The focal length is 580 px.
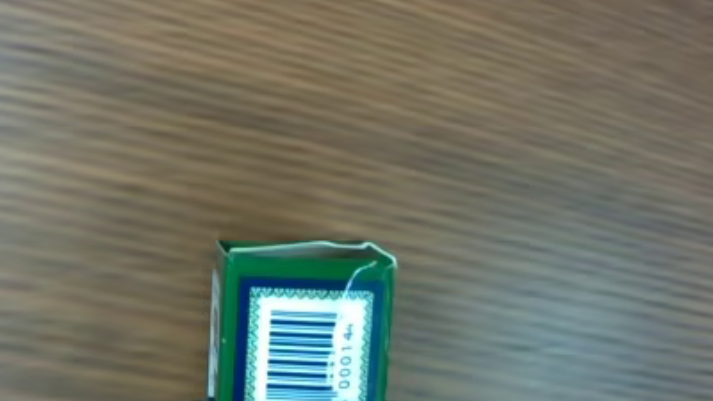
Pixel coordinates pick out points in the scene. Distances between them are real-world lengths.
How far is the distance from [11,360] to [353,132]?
78mm

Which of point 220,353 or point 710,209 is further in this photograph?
point 710,209

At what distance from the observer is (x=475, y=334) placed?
0.12 meters

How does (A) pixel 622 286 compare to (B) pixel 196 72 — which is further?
(A) pixel 622 286

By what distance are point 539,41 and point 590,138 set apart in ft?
0.08

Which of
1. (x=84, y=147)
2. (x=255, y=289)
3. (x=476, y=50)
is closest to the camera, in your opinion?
(x=255, y=289)

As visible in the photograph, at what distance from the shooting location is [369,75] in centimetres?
11.8

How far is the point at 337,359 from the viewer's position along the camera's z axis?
0.08 metres

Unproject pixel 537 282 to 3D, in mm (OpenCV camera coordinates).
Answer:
(39, 18, 129)

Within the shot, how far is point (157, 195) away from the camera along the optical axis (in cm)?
10.6

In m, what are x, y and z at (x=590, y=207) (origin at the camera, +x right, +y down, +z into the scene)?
(0.051, 0.002, 0.133)

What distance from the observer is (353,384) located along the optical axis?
0.08m

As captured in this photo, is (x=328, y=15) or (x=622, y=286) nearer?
(x=328, y=15)

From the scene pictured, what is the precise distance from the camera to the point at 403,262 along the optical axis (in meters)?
0.12

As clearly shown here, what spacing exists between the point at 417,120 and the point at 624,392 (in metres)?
0.08

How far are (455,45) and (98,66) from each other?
71 millimetres

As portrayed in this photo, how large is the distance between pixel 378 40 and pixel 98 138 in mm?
58

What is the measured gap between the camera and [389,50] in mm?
119

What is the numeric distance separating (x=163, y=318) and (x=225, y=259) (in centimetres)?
3.4

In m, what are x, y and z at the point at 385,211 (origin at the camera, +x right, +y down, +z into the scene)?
(0.006, 0.002, 0.119)

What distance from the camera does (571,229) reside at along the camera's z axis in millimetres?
131

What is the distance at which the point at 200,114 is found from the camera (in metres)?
0.11

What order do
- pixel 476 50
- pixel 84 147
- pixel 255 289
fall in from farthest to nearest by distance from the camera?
pixel 476 50
pixel 84 147
pixel 255 289
